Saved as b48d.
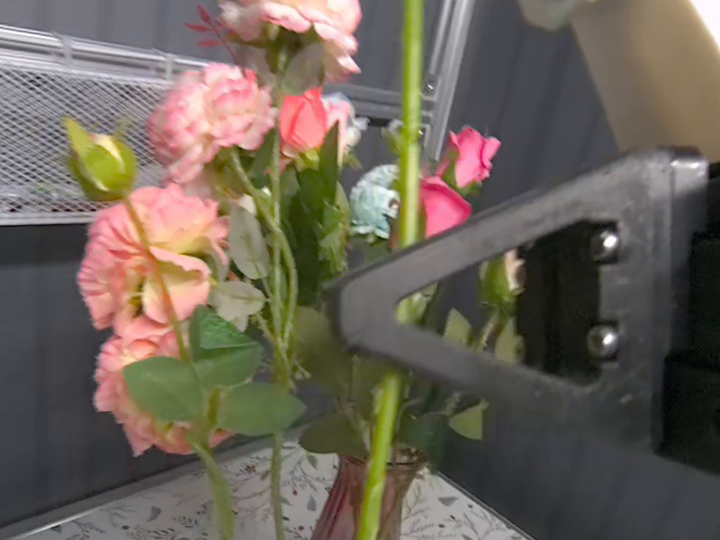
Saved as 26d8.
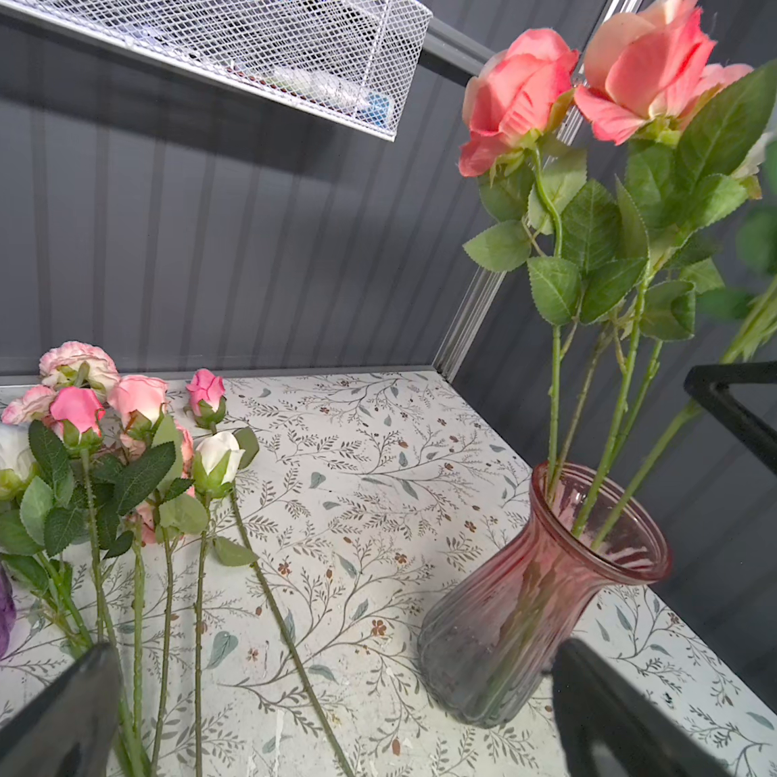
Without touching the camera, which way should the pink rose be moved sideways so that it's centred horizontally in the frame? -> left
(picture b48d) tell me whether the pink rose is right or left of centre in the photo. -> left
